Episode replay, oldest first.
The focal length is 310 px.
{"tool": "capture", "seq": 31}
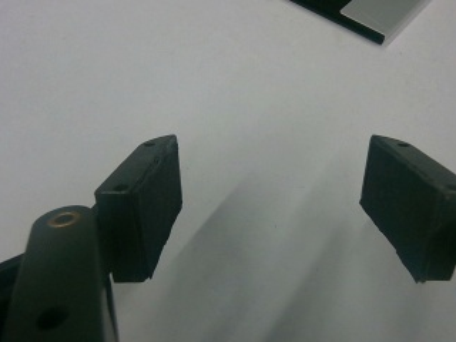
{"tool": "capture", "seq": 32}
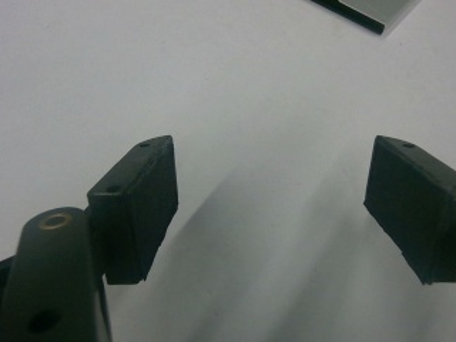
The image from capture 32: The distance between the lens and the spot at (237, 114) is 14 cm.
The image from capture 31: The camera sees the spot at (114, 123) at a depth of 15 cm.
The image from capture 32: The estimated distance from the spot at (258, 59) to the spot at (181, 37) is 4 cm.
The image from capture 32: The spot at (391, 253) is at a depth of 10 cm.
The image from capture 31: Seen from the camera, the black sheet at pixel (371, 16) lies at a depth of 17 cm.
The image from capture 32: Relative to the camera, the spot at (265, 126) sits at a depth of 13 cm.
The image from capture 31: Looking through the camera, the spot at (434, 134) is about 13 cm away.
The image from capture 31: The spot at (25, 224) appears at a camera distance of 13 cm.
